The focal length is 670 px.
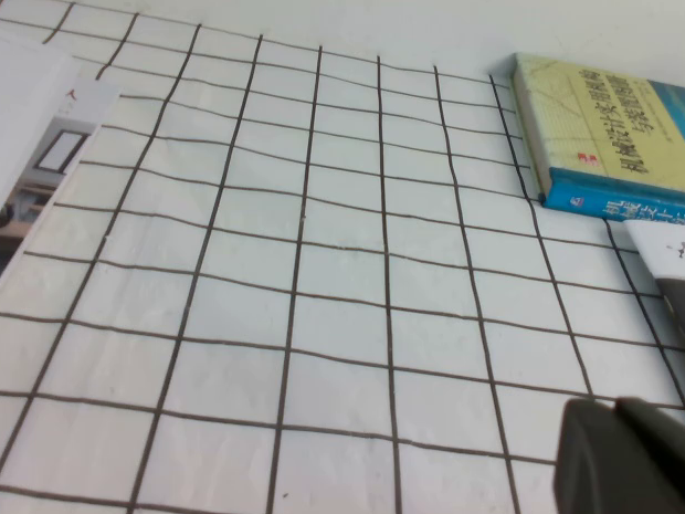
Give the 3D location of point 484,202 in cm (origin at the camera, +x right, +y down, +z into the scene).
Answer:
(9.0, -3.4, 42.7)

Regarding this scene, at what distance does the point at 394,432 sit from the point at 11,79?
0.313m

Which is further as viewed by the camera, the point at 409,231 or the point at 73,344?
the point at 409,231

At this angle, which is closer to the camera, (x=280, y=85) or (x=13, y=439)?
(x=13, y=439)

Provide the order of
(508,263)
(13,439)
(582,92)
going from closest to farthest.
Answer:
(13,439) → (508,263) → (582,92)

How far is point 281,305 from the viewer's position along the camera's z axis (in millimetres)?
324

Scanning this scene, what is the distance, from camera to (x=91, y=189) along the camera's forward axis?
0.360m

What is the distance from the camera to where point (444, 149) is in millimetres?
467

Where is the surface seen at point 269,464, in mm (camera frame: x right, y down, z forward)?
(-29, 81, 261)

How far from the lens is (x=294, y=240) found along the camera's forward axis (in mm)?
363

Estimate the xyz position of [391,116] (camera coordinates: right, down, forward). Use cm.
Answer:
(3.6, -10.2, 48.8)

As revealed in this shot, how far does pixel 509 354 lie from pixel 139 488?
0.599 feet

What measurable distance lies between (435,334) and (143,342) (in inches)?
5.45

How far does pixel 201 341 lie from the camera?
0.980 feet

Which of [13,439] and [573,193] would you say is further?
[573,193]

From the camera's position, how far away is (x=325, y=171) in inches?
16.47

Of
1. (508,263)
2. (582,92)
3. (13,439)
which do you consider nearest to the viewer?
(13,439)

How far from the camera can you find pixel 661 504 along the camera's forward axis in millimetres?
83

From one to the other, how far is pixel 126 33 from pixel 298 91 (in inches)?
5.29

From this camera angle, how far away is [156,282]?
32.0 centimetres

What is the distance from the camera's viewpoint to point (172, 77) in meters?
0.465

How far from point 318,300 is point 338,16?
0.974 feet

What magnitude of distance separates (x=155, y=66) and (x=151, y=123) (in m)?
0.073
